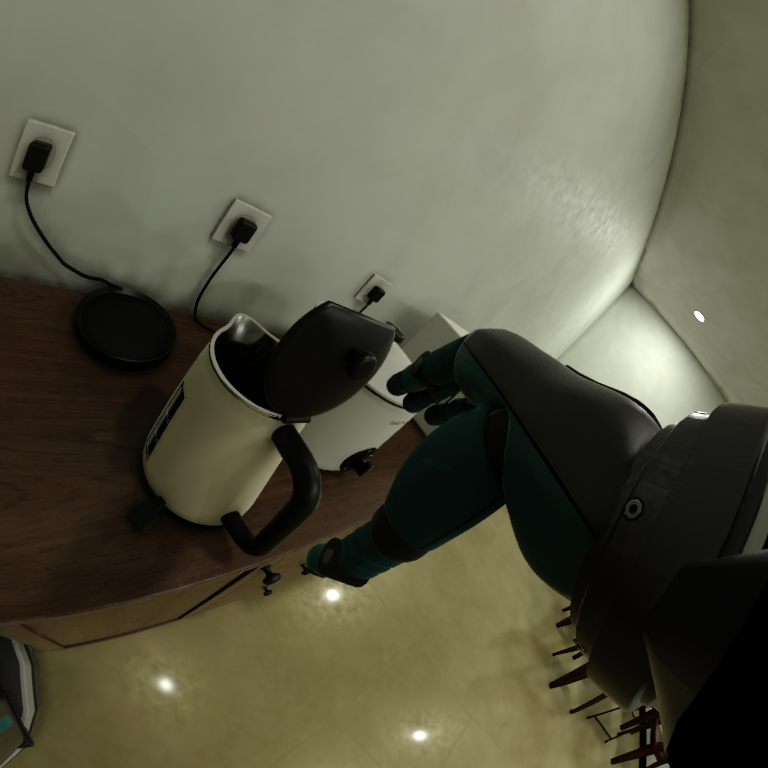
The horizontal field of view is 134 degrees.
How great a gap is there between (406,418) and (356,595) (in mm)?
1245

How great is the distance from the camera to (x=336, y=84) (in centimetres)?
36.9

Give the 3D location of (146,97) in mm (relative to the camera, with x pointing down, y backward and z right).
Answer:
(-380, -233, -315)

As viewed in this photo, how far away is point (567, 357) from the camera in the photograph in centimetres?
354.9

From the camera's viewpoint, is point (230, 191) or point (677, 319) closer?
point (230, 191)

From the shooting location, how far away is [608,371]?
326.4 centimetres

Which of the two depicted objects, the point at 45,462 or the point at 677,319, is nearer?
the point at 45,462

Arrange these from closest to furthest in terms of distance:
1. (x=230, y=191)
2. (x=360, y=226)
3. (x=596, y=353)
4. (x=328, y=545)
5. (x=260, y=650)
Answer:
1. (x=328, y=545)
2. (x=230, y=191)
3. (x=360, y=226)
4. (x=260, y=650)
5. (x=596, y=353)

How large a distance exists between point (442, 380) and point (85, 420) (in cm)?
40.5

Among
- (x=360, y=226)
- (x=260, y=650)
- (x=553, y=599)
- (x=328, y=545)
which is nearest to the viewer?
(x=328, y=545)

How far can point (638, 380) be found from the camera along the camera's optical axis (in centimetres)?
305.1

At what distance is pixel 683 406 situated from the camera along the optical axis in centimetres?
270.7

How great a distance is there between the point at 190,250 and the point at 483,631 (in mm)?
2367

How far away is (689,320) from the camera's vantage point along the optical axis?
233.5 cm

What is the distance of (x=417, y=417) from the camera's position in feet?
3.08

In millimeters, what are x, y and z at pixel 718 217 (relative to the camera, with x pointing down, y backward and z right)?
(-1050, -1101, 2110)

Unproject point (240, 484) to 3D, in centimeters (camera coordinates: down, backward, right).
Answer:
(9.8, -28.9, -13.9)

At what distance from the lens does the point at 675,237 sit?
170.8 centimetres

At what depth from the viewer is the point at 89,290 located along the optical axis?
39.0 cm

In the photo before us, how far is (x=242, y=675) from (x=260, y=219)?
51.48 inches

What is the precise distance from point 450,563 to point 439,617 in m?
0.48

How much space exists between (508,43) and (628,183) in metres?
1.26

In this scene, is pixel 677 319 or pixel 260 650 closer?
pixel 260 650
